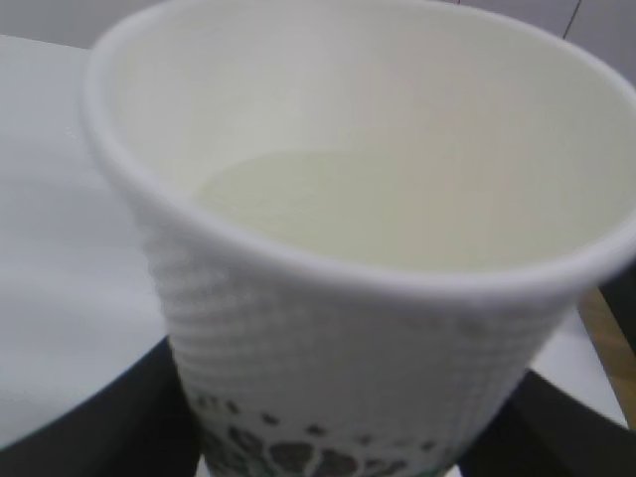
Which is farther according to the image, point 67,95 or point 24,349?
point 67,95

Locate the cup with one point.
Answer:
(349,377)

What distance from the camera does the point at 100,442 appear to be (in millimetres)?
65

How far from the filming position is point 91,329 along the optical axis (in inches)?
7.89

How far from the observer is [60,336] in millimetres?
196

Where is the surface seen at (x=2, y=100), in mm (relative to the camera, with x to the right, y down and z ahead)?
(-195, -76, 301)

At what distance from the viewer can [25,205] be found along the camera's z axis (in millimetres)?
244

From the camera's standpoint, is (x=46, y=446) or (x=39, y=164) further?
(x=39, y=164)

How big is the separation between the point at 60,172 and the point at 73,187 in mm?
14

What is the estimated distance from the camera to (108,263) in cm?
22.7

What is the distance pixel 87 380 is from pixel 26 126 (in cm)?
17.7

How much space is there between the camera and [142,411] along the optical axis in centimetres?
7.2

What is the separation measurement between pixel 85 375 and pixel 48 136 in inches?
6.45

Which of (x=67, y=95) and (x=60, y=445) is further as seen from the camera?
(x=67, y=95)

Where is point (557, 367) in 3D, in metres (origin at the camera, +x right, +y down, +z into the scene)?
(0.095, 0.057, 0.196)

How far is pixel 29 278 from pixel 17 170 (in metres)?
0.078

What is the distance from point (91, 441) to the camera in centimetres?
6.5

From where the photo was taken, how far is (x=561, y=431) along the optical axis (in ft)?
0.222
